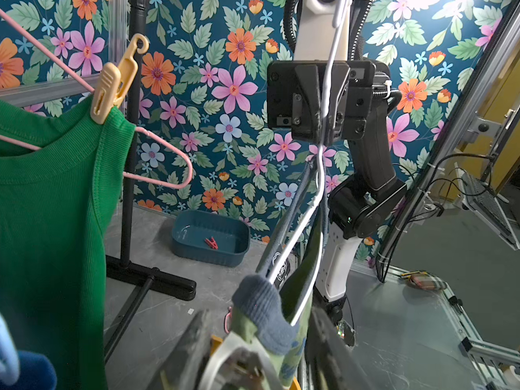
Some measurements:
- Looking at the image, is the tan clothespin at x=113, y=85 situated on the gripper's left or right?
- Left
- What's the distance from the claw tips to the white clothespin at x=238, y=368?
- About 1.0 inches
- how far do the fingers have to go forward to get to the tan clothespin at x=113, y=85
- About 5.8 inches
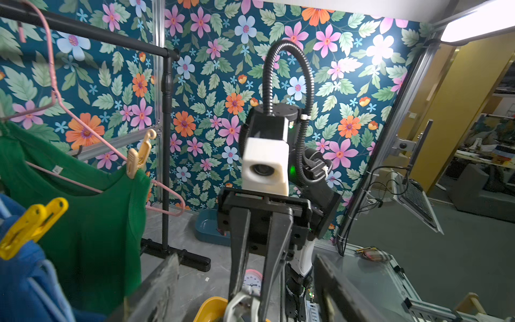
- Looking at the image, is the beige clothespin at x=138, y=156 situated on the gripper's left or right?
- Left
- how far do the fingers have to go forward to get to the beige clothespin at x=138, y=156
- About 6.8 inches
